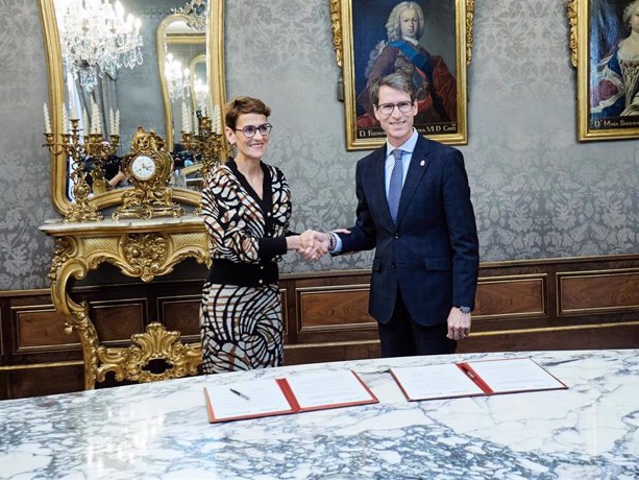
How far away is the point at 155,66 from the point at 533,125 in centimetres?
261

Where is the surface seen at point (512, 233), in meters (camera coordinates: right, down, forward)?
(1.37, -0.05, 5.07)

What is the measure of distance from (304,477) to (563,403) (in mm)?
653

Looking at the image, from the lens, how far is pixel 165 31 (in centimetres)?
463

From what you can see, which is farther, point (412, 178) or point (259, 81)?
point (259, 81)

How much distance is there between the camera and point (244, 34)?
4729 millimetres

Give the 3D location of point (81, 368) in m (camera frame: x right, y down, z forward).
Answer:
(-1.57, 0.85, 4.73)

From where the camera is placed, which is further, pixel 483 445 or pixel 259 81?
pixel 259 81

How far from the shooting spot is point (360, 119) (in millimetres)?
4827

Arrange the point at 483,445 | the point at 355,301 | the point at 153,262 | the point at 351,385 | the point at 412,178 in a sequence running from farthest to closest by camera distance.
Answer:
the point at 355,301
the point at 153,262
the point at 412,178
the point at 351,385
the point at 483,445

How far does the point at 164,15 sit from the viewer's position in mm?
4626

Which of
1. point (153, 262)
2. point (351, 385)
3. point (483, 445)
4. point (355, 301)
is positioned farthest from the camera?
point (355, 301)

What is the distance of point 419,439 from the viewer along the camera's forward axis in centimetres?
138

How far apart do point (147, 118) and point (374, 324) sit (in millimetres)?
2056

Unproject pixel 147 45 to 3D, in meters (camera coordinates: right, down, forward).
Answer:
(-1.11, -1.26, 4.63)

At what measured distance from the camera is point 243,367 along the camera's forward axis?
120 inches

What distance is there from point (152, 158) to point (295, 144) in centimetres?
98

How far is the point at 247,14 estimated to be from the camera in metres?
4.72

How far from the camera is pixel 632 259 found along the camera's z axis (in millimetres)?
5160

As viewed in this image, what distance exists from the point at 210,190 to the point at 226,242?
0.25m

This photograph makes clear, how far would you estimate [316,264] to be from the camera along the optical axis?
493 cm

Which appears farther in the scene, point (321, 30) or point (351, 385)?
point (321, 30)

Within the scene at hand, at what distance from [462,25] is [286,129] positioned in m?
1.38
